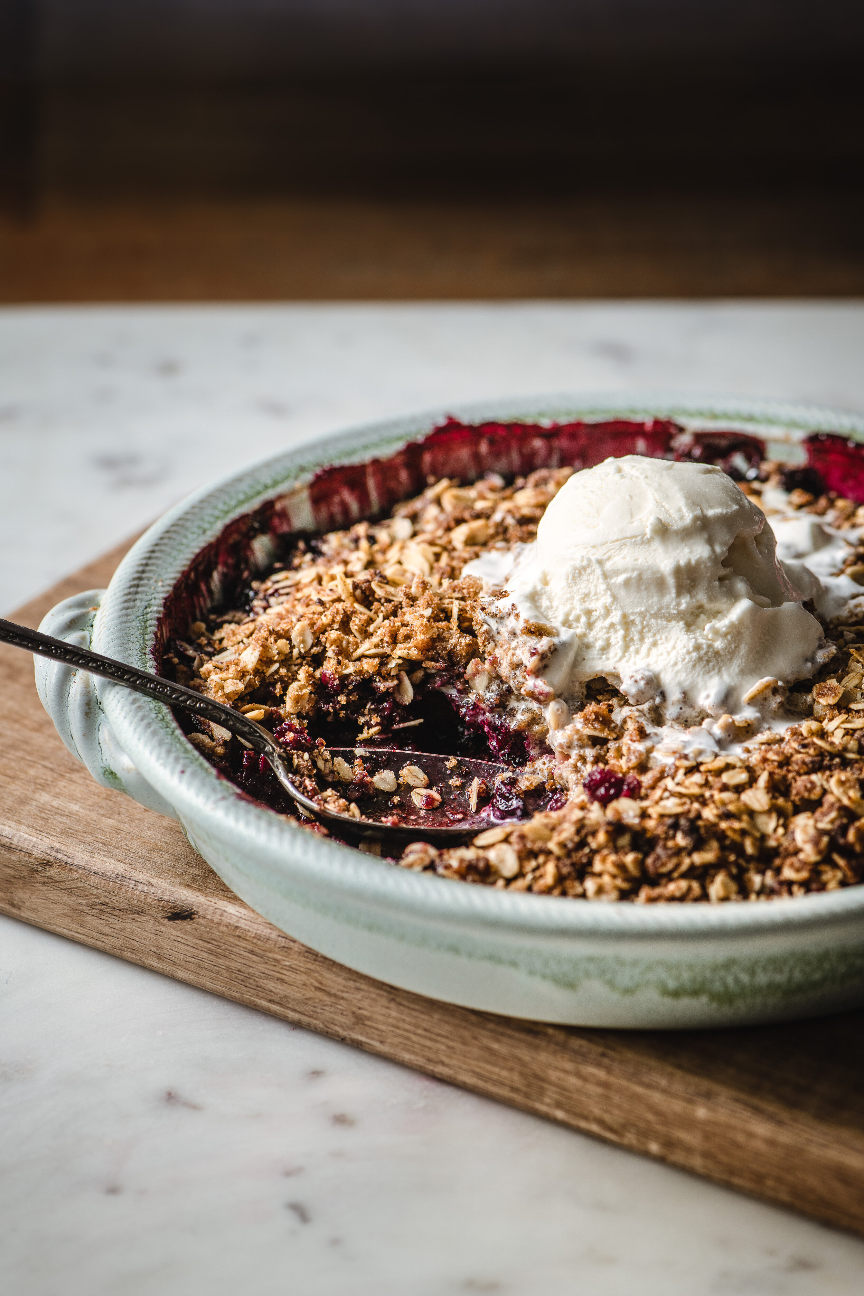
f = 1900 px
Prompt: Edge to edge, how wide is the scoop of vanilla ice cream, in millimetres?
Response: about 72 millimeters

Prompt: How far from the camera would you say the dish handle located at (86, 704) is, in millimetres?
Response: about 425 millimeters

